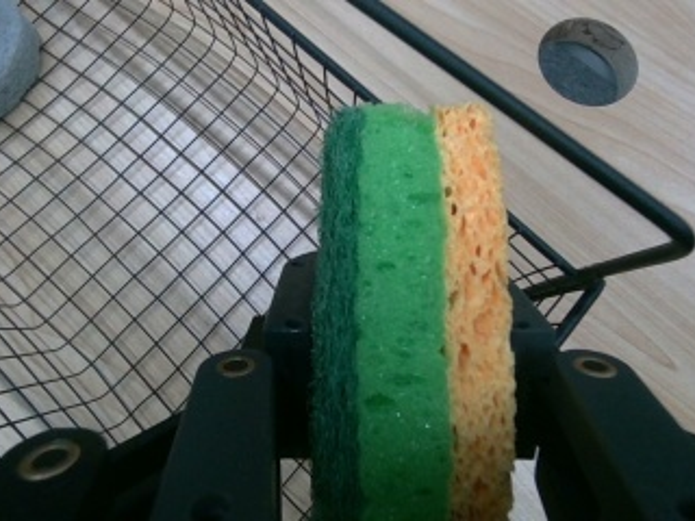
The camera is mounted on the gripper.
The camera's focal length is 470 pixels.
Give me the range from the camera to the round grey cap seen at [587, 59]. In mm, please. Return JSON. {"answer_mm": 242}
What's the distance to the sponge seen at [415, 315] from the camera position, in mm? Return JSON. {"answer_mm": 66}
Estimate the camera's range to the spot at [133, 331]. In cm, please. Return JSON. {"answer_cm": 19.2}
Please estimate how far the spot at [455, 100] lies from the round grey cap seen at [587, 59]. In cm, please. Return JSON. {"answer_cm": 8.3}
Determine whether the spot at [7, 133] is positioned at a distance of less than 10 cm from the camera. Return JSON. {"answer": false}
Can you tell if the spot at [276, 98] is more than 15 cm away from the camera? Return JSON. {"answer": true}
